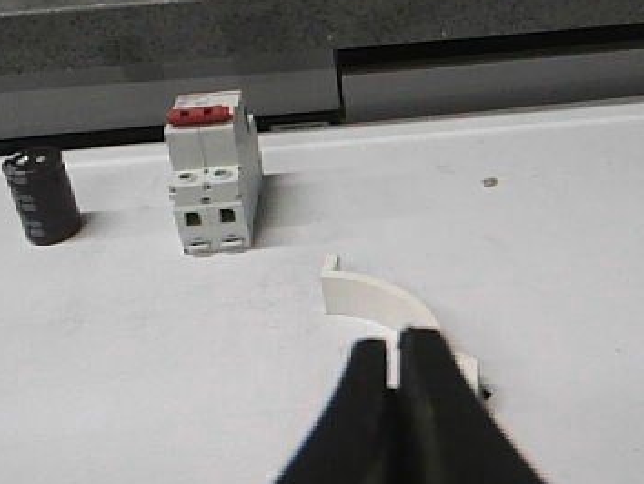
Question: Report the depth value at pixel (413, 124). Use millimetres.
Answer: 566 mm

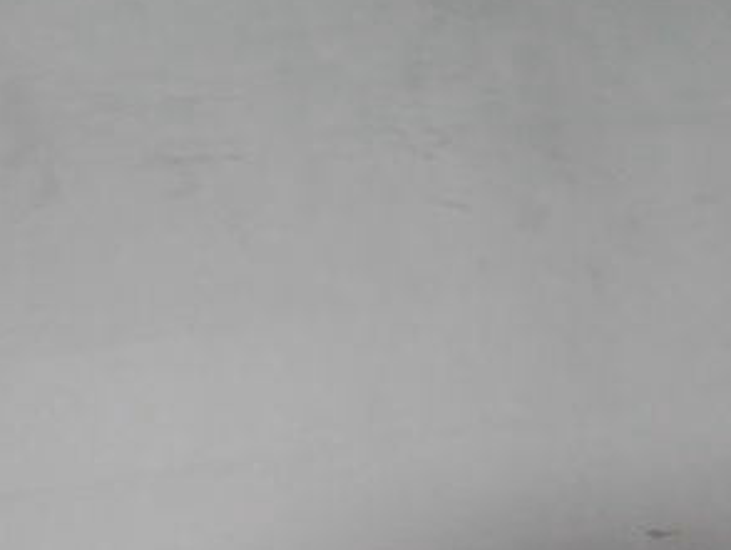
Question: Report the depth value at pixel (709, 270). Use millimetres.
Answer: 290 mm

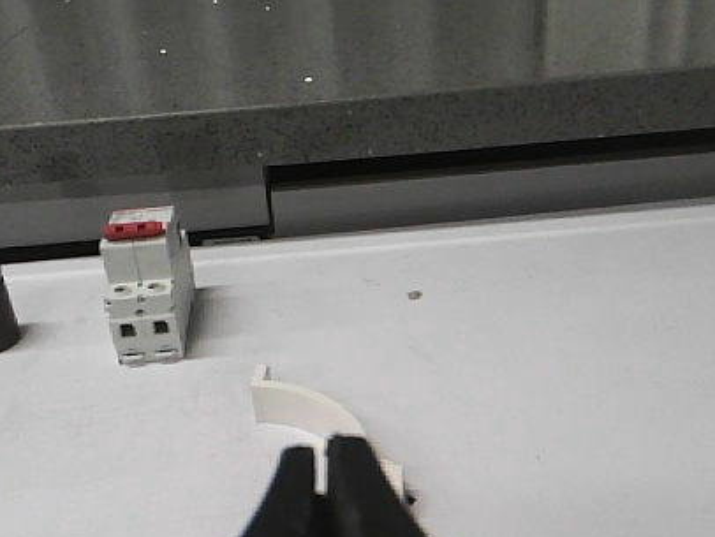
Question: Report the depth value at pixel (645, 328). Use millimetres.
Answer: 465 mm

